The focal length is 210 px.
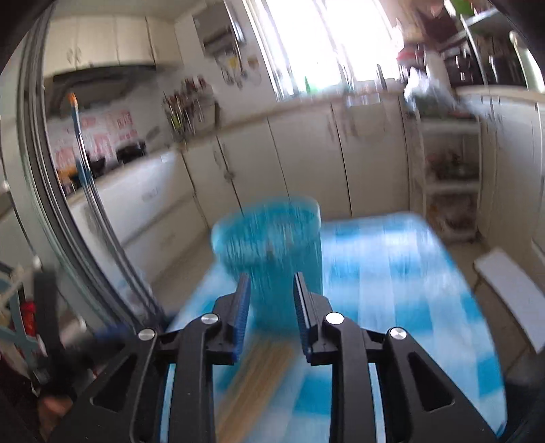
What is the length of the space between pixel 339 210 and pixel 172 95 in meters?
1.86

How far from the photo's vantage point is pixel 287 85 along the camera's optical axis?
1401 millimetres

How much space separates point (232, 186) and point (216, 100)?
2.986 feet

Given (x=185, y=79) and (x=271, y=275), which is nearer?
(x=271, y=275)

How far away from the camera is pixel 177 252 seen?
4.418ft

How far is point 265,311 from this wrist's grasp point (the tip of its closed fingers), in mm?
129

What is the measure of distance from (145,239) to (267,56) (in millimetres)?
1641

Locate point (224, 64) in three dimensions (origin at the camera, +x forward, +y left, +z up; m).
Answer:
(1.356, 0.412, 1.407)

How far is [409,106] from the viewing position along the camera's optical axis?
2.171 ft

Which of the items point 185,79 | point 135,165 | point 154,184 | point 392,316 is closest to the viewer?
point 392,316

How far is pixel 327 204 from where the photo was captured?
122.4cm

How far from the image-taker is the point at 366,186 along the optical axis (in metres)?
1.08

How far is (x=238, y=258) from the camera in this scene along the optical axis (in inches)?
7.87

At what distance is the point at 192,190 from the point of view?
1.48 m

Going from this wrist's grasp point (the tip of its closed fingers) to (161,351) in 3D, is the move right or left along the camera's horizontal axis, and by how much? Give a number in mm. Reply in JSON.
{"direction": "left", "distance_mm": 41}

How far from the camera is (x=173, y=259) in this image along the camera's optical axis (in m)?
1.31

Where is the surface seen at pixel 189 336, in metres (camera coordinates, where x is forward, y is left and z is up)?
(0.064, 0.029, -0.039)

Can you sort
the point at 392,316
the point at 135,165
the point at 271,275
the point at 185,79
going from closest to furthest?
1. the point at 271,275
2. the point at 392,316
3. the point at 135,165
4. the point at 185,79

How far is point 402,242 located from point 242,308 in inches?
15.30

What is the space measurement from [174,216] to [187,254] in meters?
0.30

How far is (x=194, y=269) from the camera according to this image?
4.337ft

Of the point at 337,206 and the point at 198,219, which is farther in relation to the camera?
the point at 198,219

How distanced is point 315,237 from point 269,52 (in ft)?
5.88

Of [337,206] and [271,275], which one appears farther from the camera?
[337,206]

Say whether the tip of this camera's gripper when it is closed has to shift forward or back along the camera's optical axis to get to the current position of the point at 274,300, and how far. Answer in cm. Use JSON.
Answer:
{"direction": "forward", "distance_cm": 9.5}

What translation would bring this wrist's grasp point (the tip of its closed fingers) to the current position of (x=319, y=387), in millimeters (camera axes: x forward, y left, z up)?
(60, -54, -151)

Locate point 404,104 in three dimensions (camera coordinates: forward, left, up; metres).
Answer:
(0.765, -0.672, 0.625)
